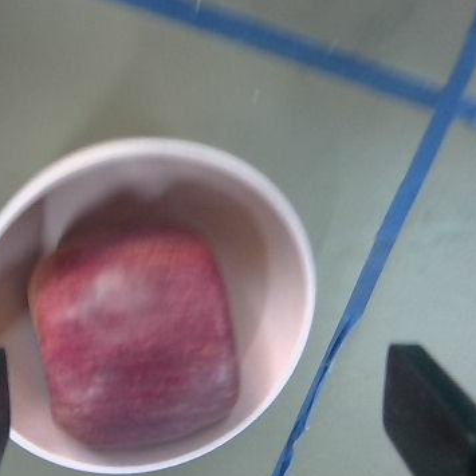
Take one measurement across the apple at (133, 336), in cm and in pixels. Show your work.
Physical span ≈ 6.2 cm
Edges: (42, 355), (230, 316)
Apparent span = √((230 - 42)² + (355 - 316)²) = 192 px
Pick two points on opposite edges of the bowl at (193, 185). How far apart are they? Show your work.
Physical span ≈ 11.9 cm
Edges: (50, 165), (227, 440)
Apparent span = √((227 - 50)² + (440 - 165)²) = 327 px
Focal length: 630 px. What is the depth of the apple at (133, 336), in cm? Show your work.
Distance from the camera = focal length × physical span / apparent span = 630 × 6.2 / 192 = 20.3 cm
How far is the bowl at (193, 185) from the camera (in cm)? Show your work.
Distance from the camera = focal length × physical span / apparent span = 630 × 11.9 / 327 = 22.9 cm
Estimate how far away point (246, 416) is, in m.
0.226
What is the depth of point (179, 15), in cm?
23.0
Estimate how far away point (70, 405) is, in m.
0.202
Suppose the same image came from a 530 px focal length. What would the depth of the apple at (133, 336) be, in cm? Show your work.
Distance from the camera = focal length × physical span / apparent span = 530 × 6.2 / 192 = 17.1 cm
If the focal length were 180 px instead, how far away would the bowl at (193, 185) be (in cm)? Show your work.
Distance from the camera = focal length × physical span / apparent span = 180 × 11.9 / 327 = 6.6 cm
